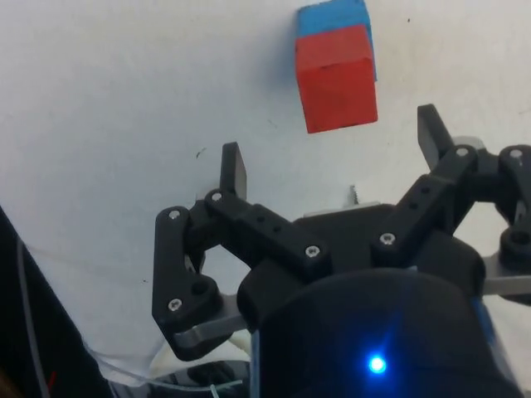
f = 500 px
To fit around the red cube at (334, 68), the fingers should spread 2 inches.
